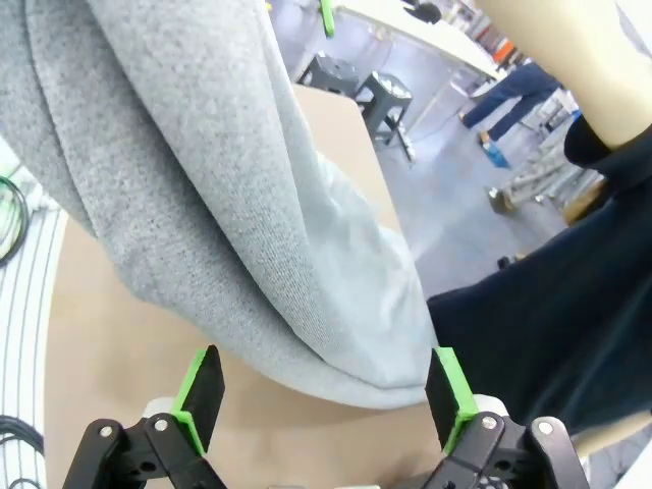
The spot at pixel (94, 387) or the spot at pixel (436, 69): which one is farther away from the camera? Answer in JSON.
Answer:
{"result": "spot at pixel (436, 69)"}
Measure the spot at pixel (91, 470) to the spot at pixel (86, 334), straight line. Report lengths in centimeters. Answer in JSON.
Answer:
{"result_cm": 40.4}
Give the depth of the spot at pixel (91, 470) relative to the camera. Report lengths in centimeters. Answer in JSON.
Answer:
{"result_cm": 6.5}
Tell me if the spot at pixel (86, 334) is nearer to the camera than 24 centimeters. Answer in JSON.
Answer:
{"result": false}
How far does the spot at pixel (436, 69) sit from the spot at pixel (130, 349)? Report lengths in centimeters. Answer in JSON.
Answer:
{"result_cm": 440.1}
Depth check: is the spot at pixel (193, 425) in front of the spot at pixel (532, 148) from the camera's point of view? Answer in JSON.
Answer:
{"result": true}
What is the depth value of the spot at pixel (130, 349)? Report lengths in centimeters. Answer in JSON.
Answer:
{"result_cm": 40.2}
